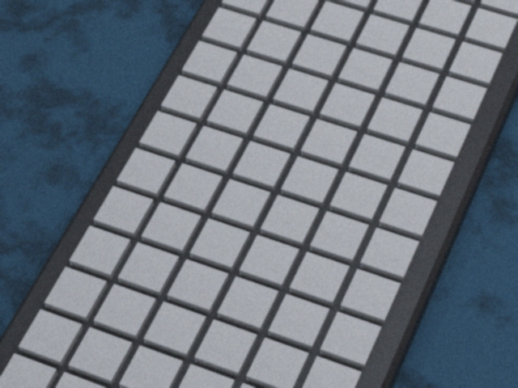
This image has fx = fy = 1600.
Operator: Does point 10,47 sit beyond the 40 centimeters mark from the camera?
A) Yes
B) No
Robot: A
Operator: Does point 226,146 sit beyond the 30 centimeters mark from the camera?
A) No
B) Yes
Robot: B
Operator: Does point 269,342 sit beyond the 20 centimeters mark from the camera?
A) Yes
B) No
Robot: A
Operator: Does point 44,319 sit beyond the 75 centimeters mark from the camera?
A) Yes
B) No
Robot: B
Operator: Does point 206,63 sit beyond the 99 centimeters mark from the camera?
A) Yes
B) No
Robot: B
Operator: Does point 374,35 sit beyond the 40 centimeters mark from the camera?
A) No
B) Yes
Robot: B
